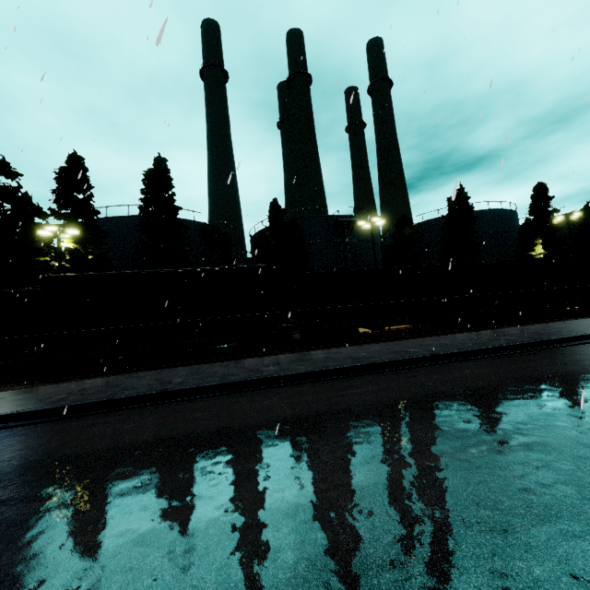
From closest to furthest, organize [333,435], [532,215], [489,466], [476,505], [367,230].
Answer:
1. [476,505]
2. [489,466]
3. [333,435]
4. [367,230]
5. [532,215]

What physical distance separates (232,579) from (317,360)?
9.32m

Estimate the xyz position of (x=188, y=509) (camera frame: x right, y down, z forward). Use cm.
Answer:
(-119, 240, 330)

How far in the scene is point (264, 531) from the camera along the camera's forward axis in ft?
9.31

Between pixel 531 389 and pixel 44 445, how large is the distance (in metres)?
10.1

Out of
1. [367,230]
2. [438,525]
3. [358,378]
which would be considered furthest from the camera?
[367,230]

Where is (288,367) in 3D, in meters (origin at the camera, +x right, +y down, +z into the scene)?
(-0.25, 2.62, 10.66)

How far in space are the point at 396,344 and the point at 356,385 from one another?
23.6 ft

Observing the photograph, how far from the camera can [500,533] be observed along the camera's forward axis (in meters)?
2.55

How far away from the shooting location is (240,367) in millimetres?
11758

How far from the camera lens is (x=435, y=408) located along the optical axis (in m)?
5.75

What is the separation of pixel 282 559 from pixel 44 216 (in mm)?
40119

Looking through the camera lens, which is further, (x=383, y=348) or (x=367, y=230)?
(x=367, y=230)

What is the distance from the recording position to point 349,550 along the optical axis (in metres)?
2.51

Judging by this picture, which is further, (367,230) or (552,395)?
(367,230)

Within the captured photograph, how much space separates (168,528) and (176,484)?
0.88 meters

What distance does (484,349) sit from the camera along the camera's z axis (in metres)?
10.7

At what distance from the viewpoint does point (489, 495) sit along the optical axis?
10.0 ft

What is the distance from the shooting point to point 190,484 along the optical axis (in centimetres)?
382

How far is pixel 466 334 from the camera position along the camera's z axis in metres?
16.1

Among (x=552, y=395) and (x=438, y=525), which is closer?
(x=438, y=525)

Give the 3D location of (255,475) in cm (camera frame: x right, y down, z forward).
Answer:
(-52, 238, 389)

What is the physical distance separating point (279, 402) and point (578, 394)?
20.2 ft
